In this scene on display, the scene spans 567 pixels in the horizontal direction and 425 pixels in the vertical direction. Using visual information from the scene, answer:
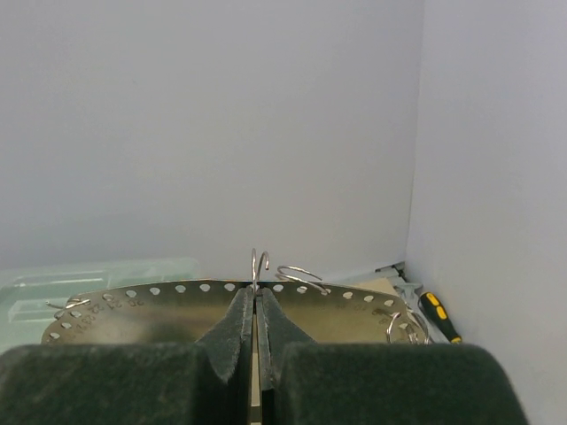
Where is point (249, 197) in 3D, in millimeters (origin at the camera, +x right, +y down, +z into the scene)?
(-61, -27, 672)

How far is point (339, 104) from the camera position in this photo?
62.8 centimetres

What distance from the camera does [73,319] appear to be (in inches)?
5.81

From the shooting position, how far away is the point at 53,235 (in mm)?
626

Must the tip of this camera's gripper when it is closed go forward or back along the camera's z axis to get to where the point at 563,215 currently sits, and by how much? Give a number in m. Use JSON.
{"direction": "forward", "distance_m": 0.268}

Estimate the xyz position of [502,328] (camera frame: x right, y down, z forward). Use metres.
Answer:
(0.305, 0.162, 0.550)

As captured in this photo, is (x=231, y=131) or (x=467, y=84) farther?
(x=231, y=131)

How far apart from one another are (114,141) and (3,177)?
181mm

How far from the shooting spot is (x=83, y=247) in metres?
0.648

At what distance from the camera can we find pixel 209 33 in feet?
1.755

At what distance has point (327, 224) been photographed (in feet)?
2.425

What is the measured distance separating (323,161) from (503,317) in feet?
1.165

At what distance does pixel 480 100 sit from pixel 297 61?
257 mm

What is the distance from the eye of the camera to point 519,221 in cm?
48.1

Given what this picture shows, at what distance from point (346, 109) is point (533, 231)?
0.319 meters

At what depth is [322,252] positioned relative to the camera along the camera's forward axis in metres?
0.771

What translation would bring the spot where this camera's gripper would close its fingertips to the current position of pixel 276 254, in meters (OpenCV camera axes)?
(-0.004, 0.053, 0.600)

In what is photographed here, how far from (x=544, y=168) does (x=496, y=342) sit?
0.276m

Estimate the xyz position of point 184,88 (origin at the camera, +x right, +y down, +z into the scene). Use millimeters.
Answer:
(-147, -183, 563)

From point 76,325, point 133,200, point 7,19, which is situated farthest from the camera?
point 133,200

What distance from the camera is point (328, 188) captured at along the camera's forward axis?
70.0 centimetres

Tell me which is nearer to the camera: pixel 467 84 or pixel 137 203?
pixel 467 84

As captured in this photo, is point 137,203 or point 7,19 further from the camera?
point 137,203

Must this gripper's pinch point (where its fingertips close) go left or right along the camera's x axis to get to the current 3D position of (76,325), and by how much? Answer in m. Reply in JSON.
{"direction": "left", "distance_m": 0.071}

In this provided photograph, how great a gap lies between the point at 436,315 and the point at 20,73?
0.759 metres

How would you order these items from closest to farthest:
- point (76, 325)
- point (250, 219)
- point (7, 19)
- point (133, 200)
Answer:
point (76, 325)
point (7, 19)
point (133, 200)
point (250, 219)

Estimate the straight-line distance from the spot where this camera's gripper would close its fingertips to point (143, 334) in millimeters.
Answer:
50
